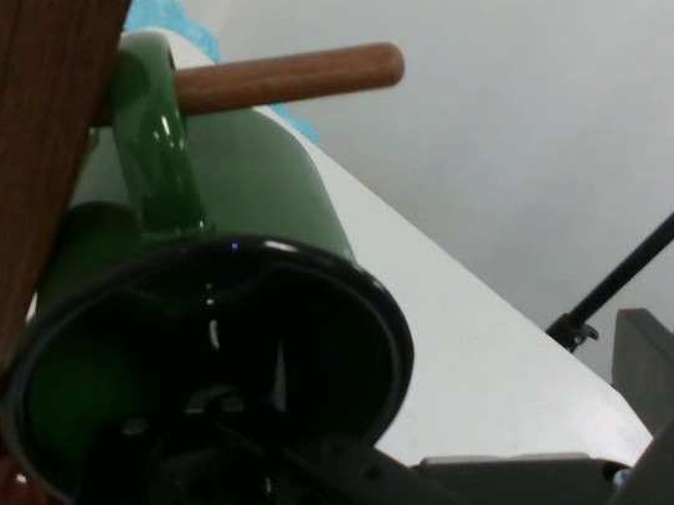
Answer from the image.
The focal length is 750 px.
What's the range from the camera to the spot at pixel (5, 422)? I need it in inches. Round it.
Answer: 6 in
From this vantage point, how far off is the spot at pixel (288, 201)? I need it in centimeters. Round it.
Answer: 17 cm
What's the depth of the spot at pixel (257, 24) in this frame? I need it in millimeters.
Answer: 1082 mm
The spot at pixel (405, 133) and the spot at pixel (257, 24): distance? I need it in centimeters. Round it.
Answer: 26 cm
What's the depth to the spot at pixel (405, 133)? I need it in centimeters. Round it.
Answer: 108 cm
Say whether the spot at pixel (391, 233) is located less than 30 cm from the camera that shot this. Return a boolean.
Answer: false
